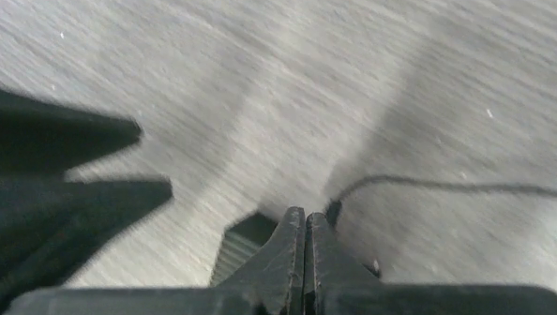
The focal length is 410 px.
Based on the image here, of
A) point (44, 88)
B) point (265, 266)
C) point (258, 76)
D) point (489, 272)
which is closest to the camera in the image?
point (265, 266)

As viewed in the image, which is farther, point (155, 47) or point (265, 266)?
point (155, 47)

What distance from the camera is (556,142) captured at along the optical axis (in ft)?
0.454

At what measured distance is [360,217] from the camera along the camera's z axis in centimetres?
17.4

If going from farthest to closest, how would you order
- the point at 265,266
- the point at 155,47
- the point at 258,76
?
1. the point at 155,47
2. the point at 258,76
3. the point at 265,266

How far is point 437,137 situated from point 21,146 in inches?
5.99

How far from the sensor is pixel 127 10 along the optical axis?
215mm

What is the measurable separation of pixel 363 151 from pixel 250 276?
0.099m

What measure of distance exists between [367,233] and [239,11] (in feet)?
0.377

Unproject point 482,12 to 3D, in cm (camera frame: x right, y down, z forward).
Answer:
(7.6, -5.4, 14.5)

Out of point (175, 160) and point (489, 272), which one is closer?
point (489, 272)

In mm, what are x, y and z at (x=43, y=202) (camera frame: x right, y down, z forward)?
(-67, 13, 122)

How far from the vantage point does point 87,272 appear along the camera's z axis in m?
0.251

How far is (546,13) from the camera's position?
13.6cm

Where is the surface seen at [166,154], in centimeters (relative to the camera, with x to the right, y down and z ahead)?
(-5.7, -0.2, 21.5)

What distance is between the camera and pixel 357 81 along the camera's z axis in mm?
168

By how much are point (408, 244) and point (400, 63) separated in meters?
0.075

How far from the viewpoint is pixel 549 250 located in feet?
0.469

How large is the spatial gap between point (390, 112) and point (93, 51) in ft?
0.536

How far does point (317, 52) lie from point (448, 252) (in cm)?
10.0

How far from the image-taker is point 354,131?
0.171 meters

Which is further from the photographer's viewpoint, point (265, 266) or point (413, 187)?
point (413, 187)

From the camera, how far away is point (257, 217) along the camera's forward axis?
19.0 centimetres
